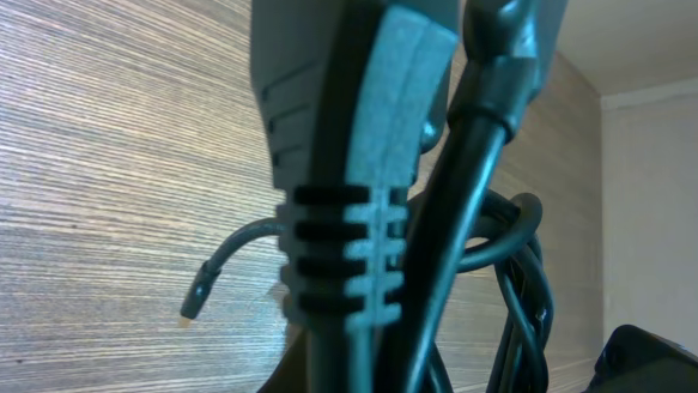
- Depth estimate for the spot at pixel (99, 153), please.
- It's roughly 21.7 centimeters from the lens.
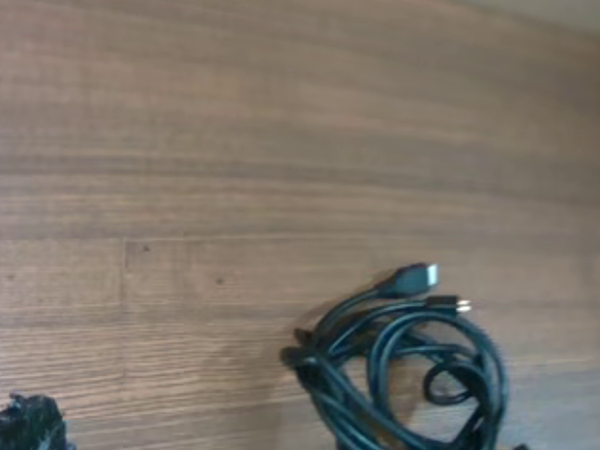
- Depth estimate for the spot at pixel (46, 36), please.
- It's roughly 42.9 centimeters from the lens.
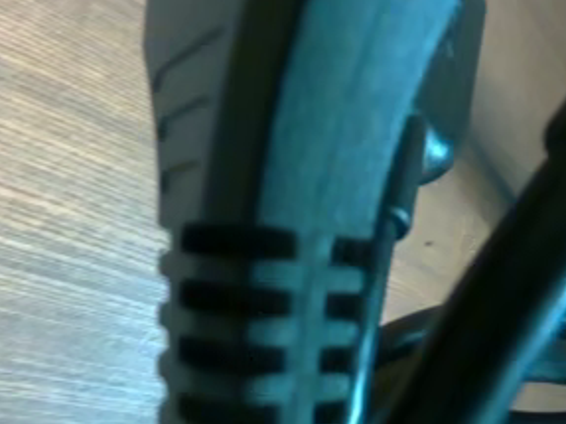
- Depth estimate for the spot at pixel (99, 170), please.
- It's roughly 27.3 centimeters from the lens.
